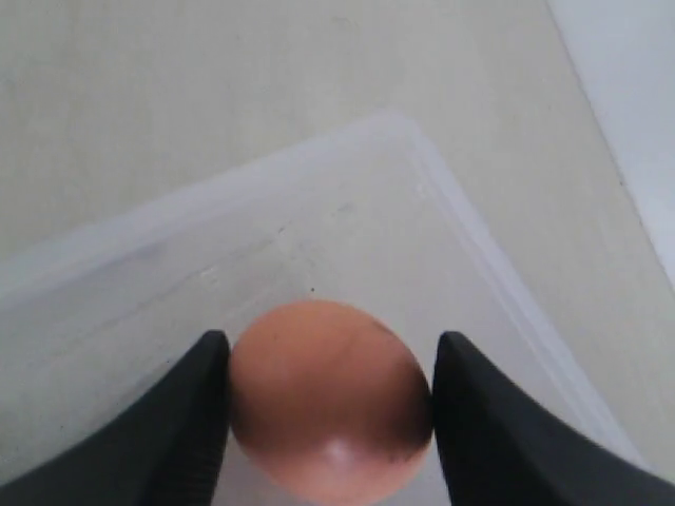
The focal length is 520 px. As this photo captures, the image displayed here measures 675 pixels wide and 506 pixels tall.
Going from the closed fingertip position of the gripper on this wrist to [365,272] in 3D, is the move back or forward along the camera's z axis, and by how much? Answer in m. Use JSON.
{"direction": "forward", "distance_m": 0.052}

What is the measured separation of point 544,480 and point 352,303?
10.0 cm

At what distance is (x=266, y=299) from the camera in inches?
5.83

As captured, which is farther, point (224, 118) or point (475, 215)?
point (475, 215)

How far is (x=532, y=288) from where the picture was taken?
217 mm

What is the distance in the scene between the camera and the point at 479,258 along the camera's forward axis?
0.206 meters

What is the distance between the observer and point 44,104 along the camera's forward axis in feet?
0.452

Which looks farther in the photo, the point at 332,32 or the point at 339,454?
the point at 332,32

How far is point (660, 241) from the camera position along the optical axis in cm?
30.2

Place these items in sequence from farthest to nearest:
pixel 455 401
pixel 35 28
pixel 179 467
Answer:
1. pixel 35 28
2. pixel 455 401
3. pixel 179 467

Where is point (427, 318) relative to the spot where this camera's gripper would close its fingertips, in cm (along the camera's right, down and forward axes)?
(3.2, -0.2, 5.8)

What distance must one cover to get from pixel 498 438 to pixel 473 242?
13.2 cm

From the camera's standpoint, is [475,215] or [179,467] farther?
[475,215]

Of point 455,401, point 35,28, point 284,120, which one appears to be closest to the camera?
point 455,401

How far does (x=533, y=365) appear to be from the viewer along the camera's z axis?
196 millimetres

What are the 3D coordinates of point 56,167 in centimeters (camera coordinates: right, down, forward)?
(-7.1, -1.6, 13.2)

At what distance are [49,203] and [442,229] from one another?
0.134 m

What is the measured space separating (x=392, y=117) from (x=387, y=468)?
14.7 cm

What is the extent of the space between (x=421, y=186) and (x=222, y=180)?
8.4 centimetres

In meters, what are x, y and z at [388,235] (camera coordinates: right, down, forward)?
(0.019, 0.001, 0.185)

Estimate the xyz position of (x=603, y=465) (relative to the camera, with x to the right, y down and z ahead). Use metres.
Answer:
(0.036, 0.031, 0.071)

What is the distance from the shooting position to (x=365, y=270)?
0.565 feet

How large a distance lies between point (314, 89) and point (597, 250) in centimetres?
16.2

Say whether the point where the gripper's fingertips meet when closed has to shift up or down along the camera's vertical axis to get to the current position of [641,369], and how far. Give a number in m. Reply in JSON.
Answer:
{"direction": "down", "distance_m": 0.029}

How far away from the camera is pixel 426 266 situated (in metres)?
0.188

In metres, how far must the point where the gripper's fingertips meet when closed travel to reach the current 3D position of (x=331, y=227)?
0.062

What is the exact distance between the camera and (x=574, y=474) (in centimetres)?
6.8
